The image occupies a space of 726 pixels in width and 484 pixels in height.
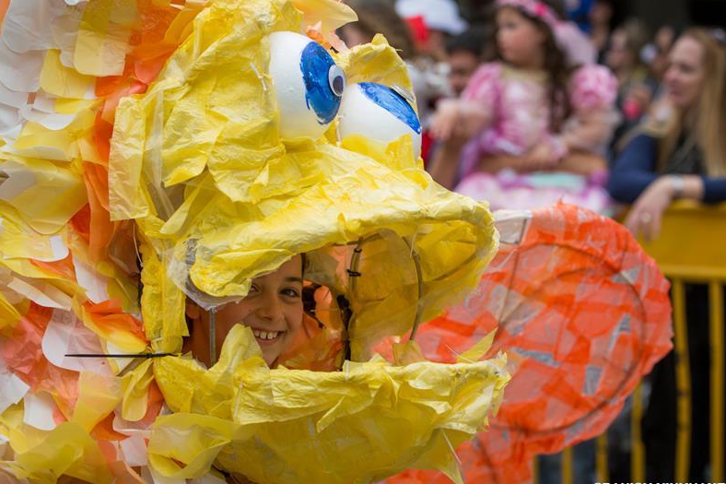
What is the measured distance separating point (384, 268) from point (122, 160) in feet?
2.59

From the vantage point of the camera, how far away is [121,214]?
3.52 metres

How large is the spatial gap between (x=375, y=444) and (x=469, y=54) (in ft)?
22.0

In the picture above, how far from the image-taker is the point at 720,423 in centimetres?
727

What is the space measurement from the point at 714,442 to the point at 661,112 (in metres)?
2.02

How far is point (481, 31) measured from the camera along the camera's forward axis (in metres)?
10.1

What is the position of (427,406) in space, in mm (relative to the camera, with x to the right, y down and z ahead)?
(96, 246, 3491)

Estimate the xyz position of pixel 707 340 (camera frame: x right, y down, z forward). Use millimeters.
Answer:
(1093, 313, 7377)

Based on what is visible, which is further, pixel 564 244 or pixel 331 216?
pixel 564 244

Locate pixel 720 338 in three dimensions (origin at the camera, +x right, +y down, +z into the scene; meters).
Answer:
(1.13, 0.31, 7.33)

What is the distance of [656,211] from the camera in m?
7.38

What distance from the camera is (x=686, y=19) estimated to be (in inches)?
769

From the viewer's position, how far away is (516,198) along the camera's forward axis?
8.51 m

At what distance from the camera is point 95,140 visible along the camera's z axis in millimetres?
3667

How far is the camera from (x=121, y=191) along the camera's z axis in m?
3.54

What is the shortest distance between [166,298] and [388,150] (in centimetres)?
48

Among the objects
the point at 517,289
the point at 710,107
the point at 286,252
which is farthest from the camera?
the point at 710,107

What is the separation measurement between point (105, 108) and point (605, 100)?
538 centimetres

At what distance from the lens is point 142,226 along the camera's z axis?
3540 millimetres

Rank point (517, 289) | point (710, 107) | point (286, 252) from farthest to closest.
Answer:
1. point (710, 107)
2. point (517, 289)
3. point (286, 252)

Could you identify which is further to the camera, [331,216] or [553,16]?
[553,16]

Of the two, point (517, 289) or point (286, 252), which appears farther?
point (517, 289)

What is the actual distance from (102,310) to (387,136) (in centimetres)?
55
